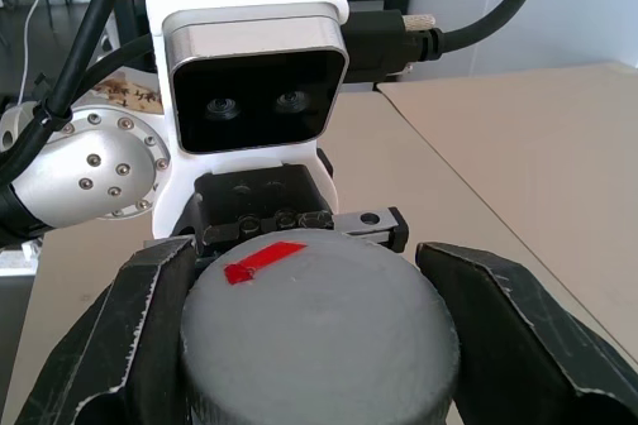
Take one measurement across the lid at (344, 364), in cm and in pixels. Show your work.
Physical size ≈ 4.3 cm
Edge pixels: (181, 321), (453, 393)
Size in the image = √((453 − 181)² + (393 − 321)²) = 281 px
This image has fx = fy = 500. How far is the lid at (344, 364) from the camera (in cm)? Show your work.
Distance from the camera = focal length × physical size ÷ size in the image = 500 × 4.3 ÷ 281 = 7.7 cm
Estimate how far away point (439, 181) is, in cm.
47.4
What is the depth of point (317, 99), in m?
0.119
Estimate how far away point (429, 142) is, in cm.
53.2
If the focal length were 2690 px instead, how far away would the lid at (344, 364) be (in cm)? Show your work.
Distance from the camera = focal length × physical size ÷ size in the image = 2690 × 4.3 ÷ 281 = 41.2 cm
